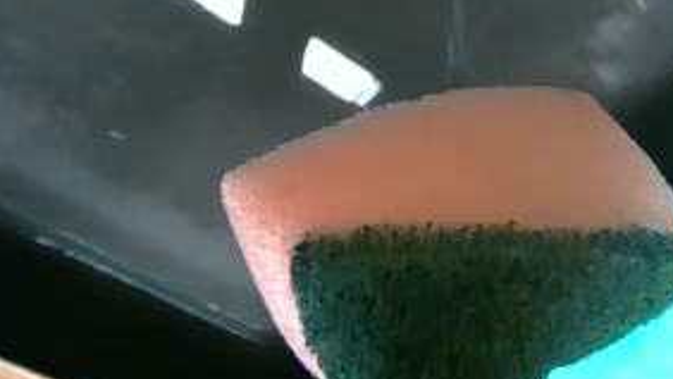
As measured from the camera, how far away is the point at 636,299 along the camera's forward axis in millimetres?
77

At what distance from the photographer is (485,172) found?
78mm

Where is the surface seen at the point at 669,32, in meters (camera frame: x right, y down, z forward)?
(0.079, -0.037, 0.173)

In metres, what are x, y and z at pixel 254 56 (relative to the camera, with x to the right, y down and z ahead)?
(-0.020, -0.033, 0.194)

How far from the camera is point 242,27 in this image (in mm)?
188

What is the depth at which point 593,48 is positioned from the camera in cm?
17.9

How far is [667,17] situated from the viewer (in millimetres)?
171

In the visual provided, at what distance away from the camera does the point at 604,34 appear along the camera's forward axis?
0.578 feet

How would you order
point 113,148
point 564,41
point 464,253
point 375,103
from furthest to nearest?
point 113,148 → point 375,103 → point 564,41 → point 464,253

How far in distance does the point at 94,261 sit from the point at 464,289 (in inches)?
7.99

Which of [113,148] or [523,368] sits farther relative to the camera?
[113,148]

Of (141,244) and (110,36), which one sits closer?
(110,36)

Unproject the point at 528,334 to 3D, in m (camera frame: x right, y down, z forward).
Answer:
(0.019, 0.014, 0.074)

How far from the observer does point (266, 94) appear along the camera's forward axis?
0.202 meters

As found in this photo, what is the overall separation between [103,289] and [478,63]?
0.142 meters

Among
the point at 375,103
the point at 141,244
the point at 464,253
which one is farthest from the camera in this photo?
the point at 141,244

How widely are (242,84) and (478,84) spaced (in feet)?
0.196

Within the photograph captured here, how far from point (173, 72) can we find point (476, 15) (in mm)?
78

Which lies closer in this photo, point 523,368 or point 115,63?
point 523,368

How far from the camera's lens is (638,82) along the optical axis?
0.184 m

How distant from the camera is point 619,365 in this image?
10.88 inches

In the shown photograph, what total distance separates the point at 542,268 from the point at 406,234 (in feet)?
0.044

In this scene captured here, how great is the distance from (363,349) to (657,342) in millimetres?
221
